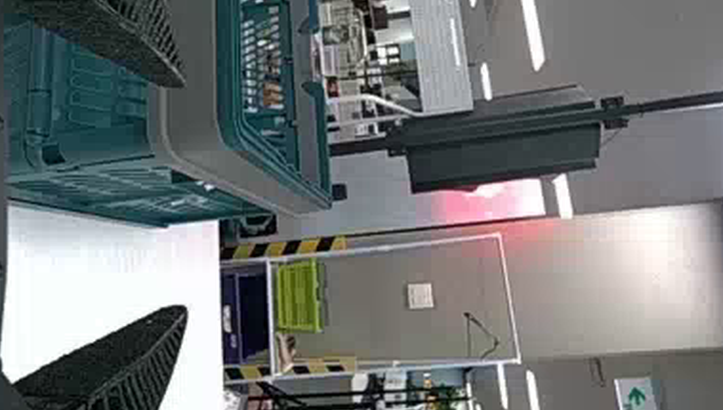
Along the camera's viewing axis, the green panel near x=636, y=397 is 281 cm out.
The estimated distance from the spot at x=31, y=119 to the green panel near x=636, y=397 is 353 cm.
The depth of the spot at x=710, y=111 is 212 cm.
